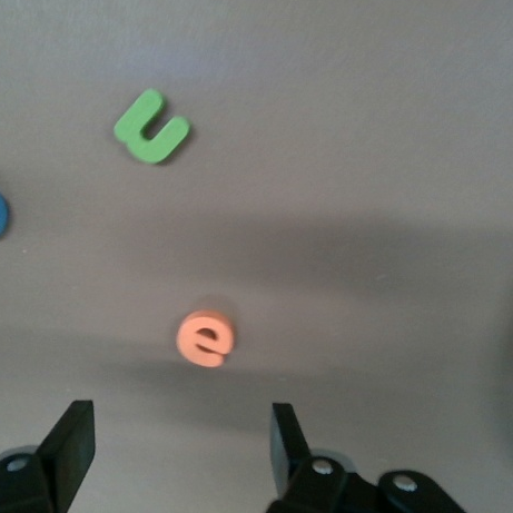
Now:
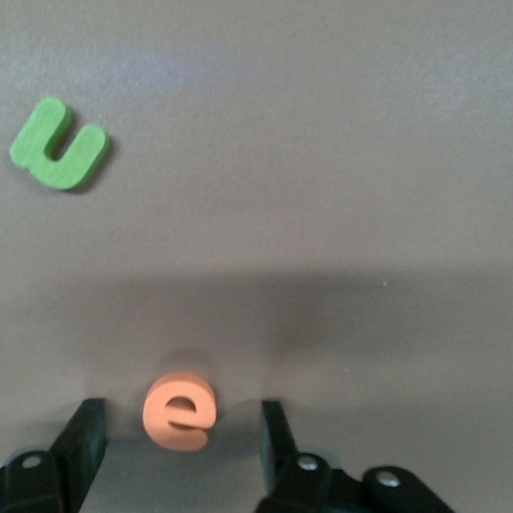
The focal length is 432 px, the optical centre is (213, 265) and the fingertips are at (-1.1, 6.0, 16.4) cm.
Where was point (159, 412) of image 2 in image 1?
[189, 336]
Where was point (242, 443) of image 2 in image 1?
[250, 369]
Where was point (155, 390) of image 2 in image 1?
[189, 320]
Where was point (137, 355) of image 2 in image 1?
[180, 290]
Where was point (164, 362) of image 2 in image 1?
[199, 300]
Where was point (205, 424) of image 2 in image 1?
[223, 351]
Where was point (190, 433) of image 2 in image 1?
[211, 355]
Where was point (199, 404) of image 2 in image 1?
[221, 337]
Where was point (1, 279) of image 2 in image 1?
[92, 219]
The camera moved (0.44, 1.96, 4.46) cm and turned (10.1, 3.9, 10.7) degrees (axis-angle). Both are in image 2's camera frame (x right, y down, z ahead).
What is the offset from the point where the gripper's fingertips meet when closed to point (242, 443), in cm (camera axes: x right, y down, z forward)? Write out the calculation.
In image 1: (250, 369)
Lens distortion: small
With the camera's turn undone = (250, 369) rotated by (-10.1, -3.9, -10.7) degrees = (249, 446)
Shift in x = 249 - 242 = 7 px, too small to triangulate
Depth by eye: about 15.7 cm
Right of the camera = (x - centre x) * depth / focal length = (242 - 213) * 15.7 / 432 = 1.1 cm
Down from the camera = (y - centre y) * depth / focal length = (443 - 265) * 15.7 / 432 = 6.5 cm
Offset = (right, down, depth) - fingertips = (1.1, 6.5, 15.7) - (-1.1, 6.0, 16.4) = (2.2, 0.5, -0.7) cm
Between the fingers? maybe
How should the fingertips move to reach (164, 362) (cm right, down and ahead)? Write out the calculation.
In image 1: (199, 300)
Lens distortion: small
With the camera's turn undone = (199, 300) rotated by (-10.1, -3.9, -10.7) degrees = (183, 383)
Shift in y = 383 - 362 = 21 px
Pixels from centre = 383 - 265 = 118 px
Depth = (focal length * move down - pixels from centre * move ahead) / shift = (432 * 1.96 - 118 * 4.46) / 21 = (846.72 - 526.28) / 21 = 320.44 / 21 = 15.3 cm
Right of the camera = (x - centre x) * depth / focal length = (164 - 213) * 15.3 / 432 = -1.7 cm
Down from the camera = (y - centre y) * depth / focal length = (362 - 265) * 15.3 / 432 = 3.4 cm
Offset = (right, down, depth) - fingertips = (-1.7, 3.4, 15.3) - (-1.1, 6.0, 16.4) = (-0.6, -2.6, -1.1) cm
Between the fingers? no
